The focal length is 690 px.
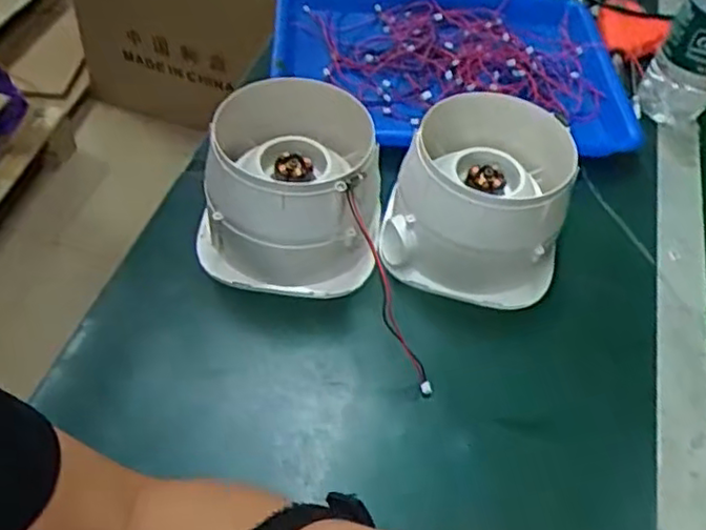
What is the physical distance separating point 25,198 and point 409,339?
3.975 ft

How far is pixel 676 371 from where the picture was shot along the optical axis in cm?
49.5

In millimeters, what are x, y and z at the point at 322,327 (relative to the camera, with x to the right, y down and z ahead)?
(-22, 45, 497)

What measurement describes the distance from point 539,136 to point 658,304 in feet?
0.514

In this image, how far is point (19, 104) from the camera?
1.463 metres

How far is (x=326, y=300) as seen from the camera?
515 mm

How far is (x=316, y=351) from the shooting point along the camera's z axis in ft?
1.589

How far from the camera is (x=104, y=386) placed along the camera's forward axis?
45.4 centimetres

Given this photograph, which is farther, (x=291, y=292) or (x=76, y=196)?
(x=76, y=196)

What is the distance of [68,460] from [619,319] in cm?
38.8

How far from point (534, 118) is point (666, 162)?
18.6cm

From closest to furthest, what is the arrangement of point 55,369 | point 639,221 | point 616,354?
point 55,369
point 616,354
point 639,221

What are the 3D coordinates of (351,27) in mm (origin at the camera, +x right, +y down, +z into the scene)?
(-2, -253, 743)

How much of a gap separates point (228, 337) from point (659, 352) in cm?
31.0

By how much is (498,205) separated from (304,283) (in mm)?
152

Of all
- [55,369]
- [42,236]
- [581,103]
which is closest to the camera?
[55,369]

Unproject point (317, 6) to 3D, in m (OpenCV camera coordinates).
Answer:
(-0.038, -0.279, 0.752)

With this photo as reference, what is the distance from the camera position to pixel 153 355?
472 millimetres

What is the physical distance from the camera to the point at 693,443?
461mm

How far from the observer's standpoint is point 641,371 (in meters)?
0.491

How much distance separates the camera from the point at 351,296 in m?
0.510

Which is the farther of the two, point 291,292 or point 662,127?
point 662,127

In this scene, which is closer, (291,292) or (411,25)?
(291,292)
